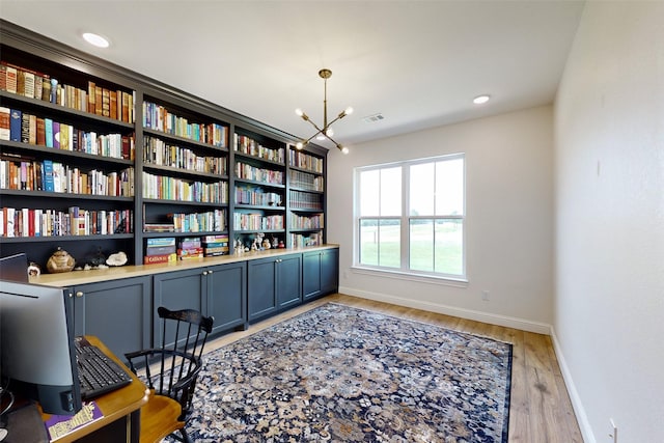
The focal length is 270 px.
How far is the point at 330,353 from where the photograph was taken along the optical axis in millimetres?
2621

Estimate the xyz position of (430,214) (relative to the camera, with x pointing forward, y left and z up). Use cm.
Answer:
(400, -145, 11)

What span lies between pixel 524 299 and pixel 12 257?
13.9 feet

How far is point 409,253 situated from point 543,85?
8.32ft

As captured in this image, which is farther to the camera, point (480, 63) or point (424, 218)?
point (424, 218)

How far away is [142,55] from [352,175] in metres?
3.18

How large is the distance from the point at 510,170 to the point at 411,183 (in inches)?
51.2

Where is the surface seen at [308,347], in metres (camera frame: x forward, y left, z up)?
(2.75, 0.24, -1.27)

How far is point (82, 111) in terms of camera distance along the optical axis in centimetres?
225

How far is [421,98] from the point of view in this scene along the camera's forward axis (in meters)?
2.96

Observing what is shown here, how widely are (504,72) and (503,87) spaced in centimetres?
33

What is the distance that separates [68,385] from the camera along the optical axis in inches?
29.1

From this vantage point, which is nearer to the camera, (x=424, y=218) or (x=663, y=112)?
(x=663, y=112)

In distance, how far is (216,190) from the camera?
10.8 ft

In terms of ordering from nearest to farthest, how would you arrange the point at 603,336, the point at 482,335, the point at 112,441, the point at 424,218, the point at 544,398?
the point at 112,441 → the point at 603,336 → the point at 544,398 → the point at 482,335 → the point at 424,218

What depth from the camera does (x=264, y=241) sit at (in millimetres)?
4059

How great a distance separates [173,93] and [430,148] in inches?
128

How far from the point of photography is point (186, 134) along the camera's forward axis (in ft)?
9.83

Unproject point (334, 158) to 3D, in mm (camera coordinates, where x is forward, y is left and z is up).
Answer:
(4906, -47, 1145)

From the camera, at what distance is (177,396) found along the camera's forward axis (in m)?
1.54

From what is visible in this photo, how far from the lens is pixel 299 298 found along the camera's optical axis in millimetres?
3986

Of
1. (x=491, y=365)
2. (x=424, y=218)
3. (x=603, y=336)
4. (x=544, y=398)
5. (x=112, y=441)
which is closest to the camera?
(x=112, y=441)

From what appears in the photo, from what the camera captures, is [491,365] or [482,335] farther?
[482,335]
